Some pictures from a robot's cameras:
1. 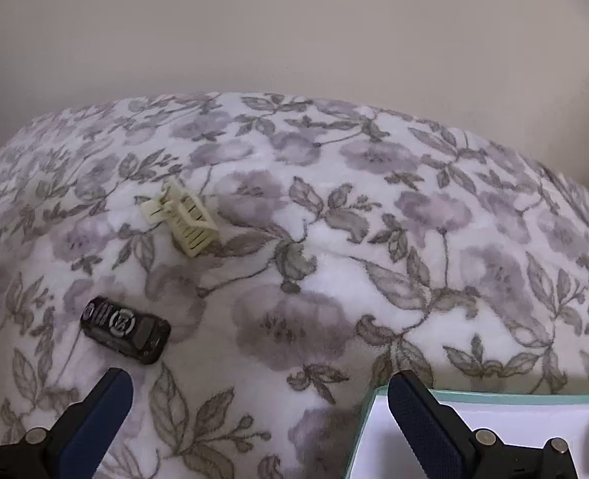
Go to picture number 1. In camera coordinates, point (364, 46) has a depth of thirty-two centimetres.
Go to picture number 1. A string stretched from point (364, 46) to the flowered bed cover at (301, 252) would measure twenty-eight centimetres.
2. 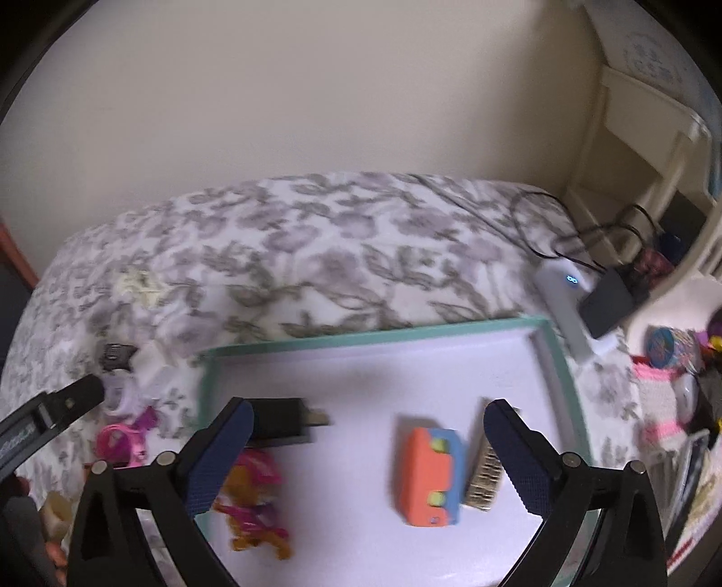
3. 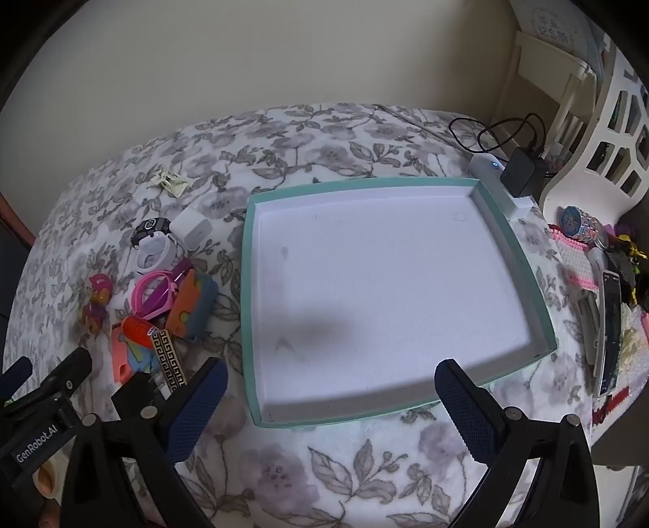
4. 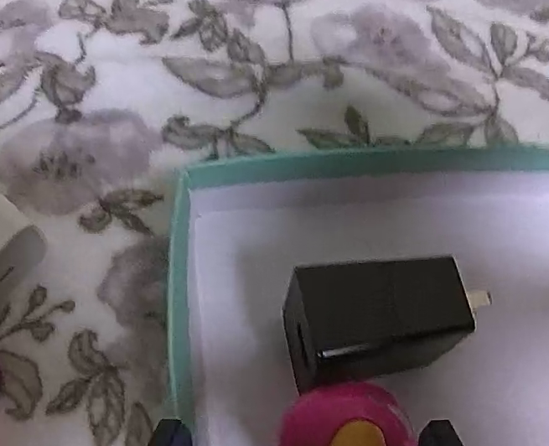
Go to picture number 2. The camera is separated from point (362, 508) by sixteen centimetres.
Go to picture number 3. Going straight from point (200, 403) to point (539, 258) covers thirty-eight centimetres.
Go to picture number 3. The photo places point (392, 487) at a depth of sixteen centimetres.
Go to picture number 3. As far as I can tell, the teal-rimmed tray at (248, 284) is twenty-two centimetres from the camera.
